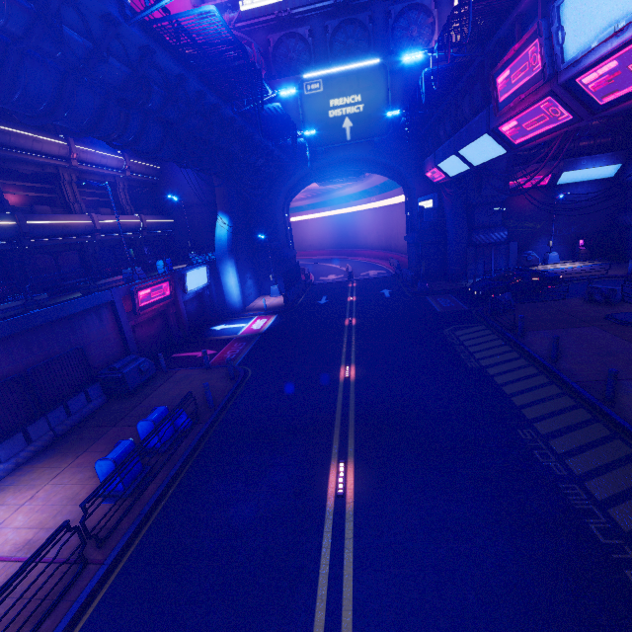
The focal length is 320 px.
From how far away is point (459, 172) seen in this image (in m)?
21.4

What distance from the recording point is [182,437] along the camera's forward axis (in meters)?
10.9

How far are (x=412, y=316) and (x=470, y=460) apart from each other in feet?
42.6

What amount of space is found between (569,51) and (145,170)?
29138 mm

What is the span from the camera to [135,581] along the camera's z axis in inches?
261

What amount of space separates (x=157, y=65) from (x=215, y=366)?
12.5m

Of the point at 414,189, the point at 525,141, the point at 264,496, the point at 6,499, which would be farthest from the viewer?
the point at 414,189

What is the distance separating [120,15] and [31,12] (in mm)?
2085

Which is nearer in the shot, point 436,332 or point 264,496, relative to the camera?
point 264,496

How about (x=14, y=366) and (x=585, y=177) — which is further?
(x=585, y=177)

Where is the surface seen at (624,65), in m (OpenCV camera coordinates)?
(7.33, -5.94, 7.50)

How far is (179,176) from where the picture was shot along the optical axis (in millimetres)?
29328

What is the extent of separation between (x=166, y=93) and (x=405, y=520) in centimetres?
1597

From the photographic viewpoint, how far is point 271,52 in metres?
28.8

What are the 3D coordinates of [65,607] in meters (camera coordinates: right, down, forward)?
(-4.84, 5.65, 6.11)

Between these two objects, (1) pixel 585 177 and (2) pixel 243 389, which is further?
(1) pixel 585 177

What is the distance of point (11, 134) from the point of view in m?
16.6

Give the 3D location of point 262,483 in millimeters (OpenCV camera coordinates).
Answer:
(-1486, 4622, 8727)

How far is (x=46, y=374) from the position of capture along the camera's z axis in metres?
12.4

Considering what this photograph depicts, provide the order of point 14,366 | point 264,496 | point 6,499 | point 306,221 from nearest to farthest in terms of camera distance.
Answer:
point 264,496
point 6,499
point 14,366
point 306,221

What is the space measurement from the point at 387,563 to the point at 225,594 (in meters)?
3.22

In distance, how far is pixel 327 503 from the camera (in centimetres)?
783

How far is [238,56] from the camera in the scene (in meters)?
11.3
